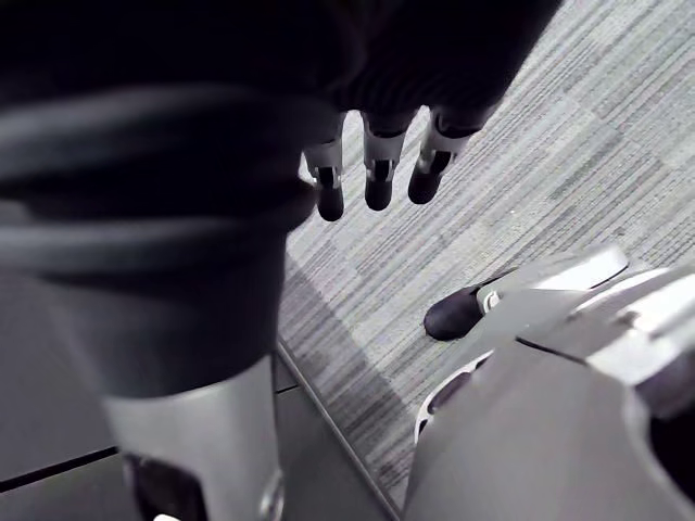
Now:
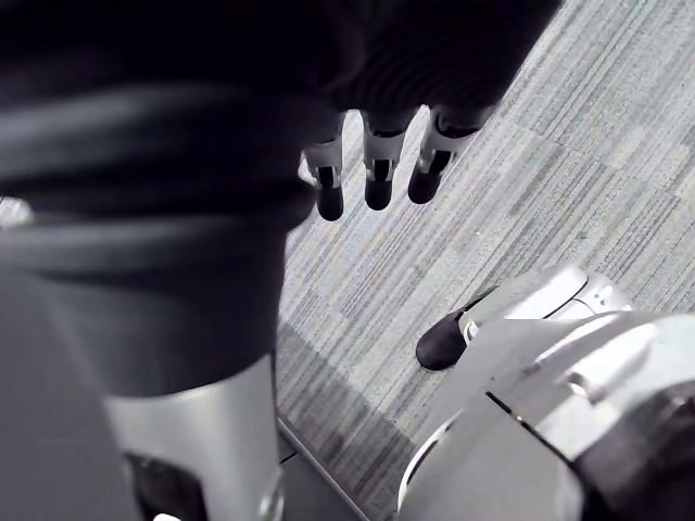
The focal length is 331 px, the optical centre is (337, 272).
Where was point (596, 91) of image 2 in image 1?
[670, 82]
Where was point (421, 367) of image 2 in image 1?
[427, 334]
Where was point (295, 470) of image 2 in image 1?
[293, 402]
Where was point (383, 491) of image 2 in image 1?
[367, 441]
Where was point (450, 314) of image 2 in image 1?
[466, 287]
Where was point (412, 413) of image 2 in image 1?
[408, 376]
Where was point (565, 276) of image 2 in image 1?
[606, 256]
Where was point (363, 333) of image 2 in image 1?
[374, 292]
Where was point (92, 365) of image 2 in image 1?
on the gripper
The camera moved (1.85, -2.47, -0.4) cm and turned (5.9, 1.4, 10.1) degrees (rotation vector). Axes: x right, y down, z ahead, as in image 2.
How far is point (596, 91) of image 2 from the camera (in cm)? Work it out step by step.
Match in image 1: (670, 82)
Lens distortion: too large to triangulate
Depth by eye ≈ 56.0 cm
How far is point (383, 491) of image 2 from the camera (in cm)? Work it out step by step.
Match in image 1: (367, 441)
Lens distortion: small
Without the rotation = (367, 441) rotated by (-5.9, -1.4, -10.1) degrees = (394, 478)
Parallax in y = 478 - 491 = -13 px
Pixels from centre = 478 - 272 = 206 px
Depth = (focal length · move down - pixels from centre · move ahead) / parallax = (331 · (-2.47) - 206 · (-0.4)) / (-13) = (-817.57 - (-82.4)) / (-13) = -735.17 / (-13) = 56.6 cm
